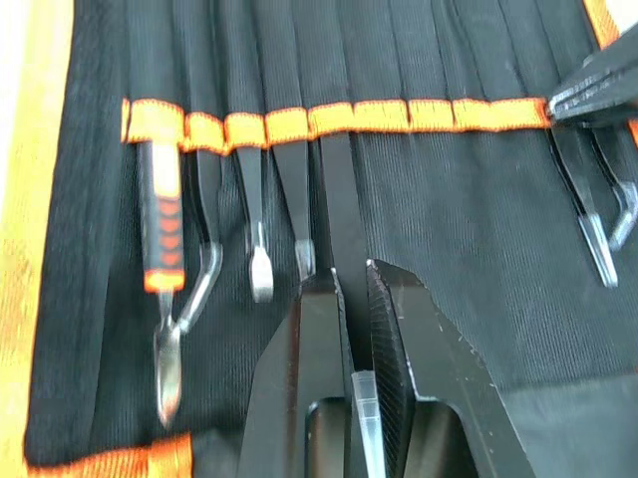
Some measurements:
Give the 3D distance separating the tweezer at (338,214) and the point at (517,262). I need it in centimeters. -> 6.0 cm
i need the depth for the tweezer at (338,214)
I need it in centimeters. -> 11.8 cm
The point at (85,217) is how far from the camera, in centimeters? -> 10.3 cm
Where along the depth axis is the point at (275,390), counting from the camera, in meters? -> 0.060 m
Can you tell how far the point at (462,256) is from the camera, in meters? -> 0.124 m
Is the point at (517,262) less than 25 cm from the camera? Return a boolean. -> true
